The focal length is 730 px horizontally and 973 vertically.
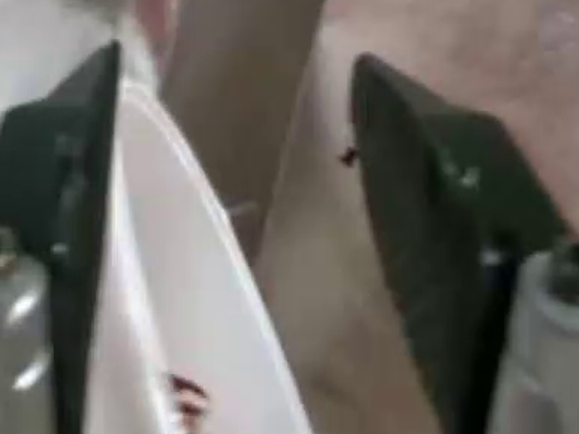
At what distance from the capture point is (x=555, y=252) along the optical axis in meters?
0.09

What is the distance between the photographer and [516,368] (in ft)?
0.30

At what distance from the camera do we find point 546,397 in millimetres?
89

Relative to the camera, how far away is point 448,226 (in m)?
0.10

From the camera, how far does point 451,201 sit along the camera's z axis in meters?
0.10

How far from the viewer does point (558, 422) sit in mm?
89
